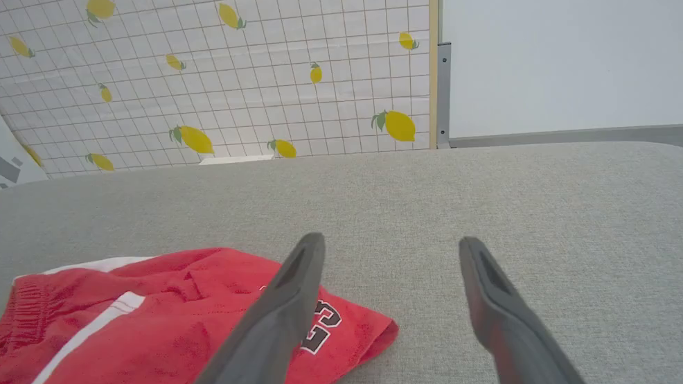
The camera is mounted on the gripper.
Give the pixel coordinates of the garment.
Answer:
<109, 352>
